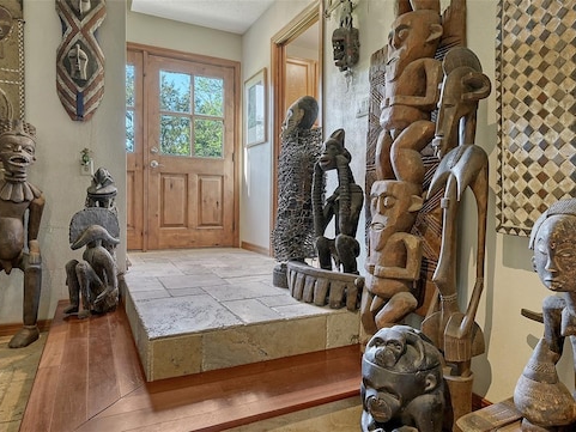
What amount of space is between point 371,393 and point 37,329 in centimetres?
214

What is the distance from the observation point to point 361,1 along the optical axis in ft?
8.25

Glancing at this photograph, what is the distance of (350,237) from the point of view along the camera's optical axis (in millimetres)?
2103

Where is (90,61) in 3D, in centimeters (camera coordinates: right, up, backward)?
(-130, 102, -263)

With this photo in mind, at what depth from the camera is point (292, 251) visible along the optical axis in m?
2.43

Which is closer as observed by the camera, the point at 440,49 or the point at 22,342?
the point at 440,49

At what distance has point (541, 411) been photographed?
1021 millimetres

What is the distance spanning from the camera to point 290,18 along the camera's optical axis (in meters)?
3.56

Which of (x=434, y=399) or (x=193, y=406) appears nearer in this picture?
(x=434, y=399)

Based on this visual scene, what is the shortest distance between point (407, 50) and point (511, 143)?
55 cm

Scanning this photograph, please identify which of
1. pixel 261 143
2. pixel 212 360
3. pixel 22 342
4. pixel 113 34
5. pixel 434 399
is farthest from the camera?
pixel 261 143

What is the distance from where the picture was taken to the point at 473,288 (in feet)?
4.97

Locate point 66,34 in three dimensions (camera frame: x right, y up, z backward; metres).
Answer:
(-1.42, 1.17, -2.56)

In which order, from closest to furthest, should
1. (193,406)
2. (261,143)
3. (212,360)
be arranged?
(193,406)
(212,360)
(261,143)

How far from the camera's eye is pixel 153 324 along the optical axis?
172cm

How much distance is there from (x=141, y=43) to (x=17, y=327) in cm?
297

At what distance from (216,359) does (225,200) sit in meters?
2.97

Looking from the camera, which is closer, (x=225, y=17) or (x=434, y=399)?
(x=434, y=399)

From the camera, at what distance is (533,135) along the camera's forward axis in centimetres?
140

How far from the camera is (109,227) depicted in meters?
2.42

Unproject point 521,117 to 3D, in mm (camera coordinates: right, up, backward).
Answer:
(843, 354, -1440)

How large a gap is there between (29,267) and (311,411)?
1817 millimetres

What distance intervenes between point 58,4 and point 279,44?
1.90 metres
